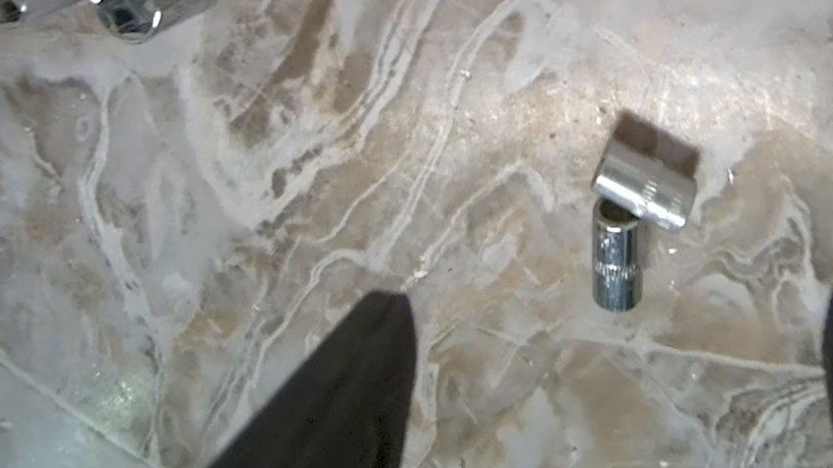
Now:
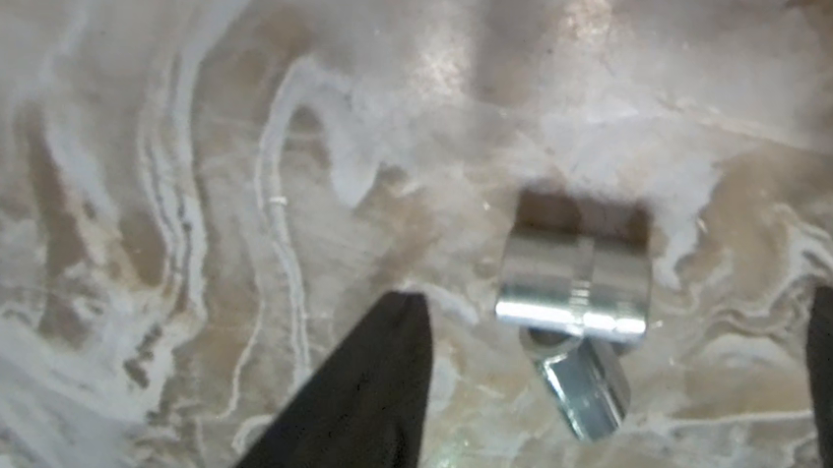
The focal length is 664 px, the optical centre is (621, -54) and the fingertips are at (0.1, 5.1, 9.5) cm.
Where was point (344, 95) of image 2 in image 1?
[546, 14]
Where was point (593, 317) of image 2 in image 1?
[654, 206]
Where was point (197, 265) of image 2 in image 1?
[380, 105]
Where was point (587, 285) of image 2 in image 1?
[655, 186]
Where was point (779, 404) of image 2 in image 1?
[733, 349]
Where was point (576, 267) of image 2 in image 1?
[650, 173]
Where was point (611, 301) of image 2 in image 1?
[668, 200]
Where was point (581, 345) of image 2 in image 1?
[634, 231]
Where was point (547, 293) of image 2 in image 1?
[630, 181]
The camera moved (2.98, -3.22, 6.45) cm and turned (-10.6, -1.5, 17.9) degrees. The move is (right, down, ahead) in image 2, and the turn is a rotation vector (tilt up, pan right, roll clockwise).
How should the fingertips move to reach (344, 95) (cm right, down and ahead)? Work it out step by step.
Match in image 1: (546, 14)
Lens distortion: small
Without the rotation = (546, 14) rotated by (10.6, 1.5, -17.9) degrees = (569, -90)
Parallax in x = 569 - 344 = 225 px
Pixels from centre = 569 - 621 = -52 px
Depth = (focal length × move right - pixels from centre × move ahead) / parallax = (664 × 2.98 - (-52) × 6.45) / 225 = (1978.72 - (-335.4)) / 225 = 2314.12 / 225 = 10.3 cm
Right of the camera = (x - centre x) × depth / focal length = (344 - 621) × 10.3 / 664 = -4.3 cm
Down from the camera = (y - centre y) × depth / focal length = (95 - (-54)) × 10.3 / 664 = 2.3 cm
From the fingertips = (right, down, depth) - fingertips = (-4.3, 2.3, 10.3) - (0.1, 5.1, 9.5) = (-4.4, -2.8, 0.8) cm
Would the fingertips close on that exact spot? no
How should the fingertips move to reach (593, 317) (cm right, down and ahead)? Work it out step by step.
Match in image 1: (654, 206)
Lens distortion: small
Without the rotation = (654, 206) rotated by (10.6, 1.5, -17.9) degrees = (725, 51)
Parallax in y = 51 - 317 = -266 px
Pixels from centre = 51 - (-54) = 105 px
Depth = (focal length × move down - pixels from centre × move ahead) / parallax = (664 × (-3.22) - 105 × 6.45) / (-266) = (-2138.08 - 677.25) / (-266) = -2815.33 / (-266) = 10.6 cm
Right of the camera ≈ -0.5 cm
Down from the camera ≈ 5.5 cm
From the fingertips = (right, down, depth) - fingertips = (-0.5, 5.5, 10.6) - (0.1, 5.1, 9.5) = (-0.6, 0.4, 1.1) cm
Would the fingertips close on that exact spot? maybe
